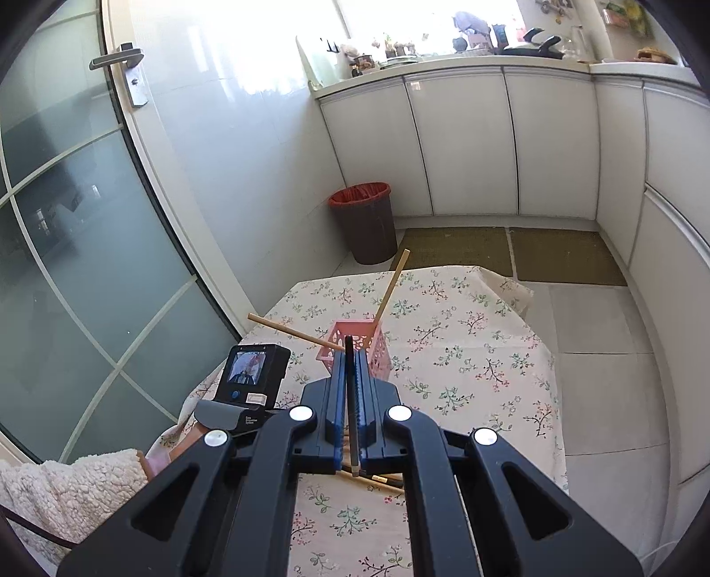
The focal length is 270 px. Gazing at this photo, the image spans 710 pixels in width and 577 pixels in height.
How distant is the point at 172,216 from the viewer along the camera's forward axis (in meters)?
0.436

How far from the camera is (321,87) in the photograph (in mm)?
961

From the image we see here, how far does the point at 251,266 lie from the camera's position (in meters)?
0.798

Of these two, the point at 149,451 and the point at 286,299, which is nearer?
the point at 149,451

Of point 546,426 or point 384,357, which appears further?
point 384,357

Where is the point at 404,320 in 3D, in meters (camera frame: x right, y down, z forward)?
(0.100, 0.049, 0.503)

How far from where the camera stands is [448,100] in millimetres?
812

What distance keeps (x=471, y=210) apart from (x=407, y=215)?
31.3 centimetres

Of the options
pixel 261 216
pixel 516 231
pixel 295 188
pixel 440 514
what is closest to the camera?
pixel 440 514

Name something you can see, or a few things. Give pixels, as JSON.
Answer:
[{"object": "holder", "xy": [358, 339]}, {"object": "fleecy sleeve", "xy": [67, 484]}, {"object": "thin dark stick", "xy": [354, 409]}]

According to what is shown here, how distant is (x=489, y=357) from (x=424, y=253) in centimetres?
79.3

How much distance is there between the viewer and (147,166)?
36.6 cm

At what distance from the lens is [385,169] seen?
1130mm

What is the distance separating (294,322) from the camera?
1.953 ft

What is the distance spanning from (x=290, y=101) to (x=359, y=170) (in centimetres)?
46.0

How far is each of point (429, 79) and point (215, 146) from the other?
80.9cm

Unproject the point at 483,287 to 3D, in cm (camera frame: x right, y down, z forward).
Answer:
(25.9, -1.2, 49.2)

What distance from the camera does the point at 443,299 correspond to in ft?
1.669
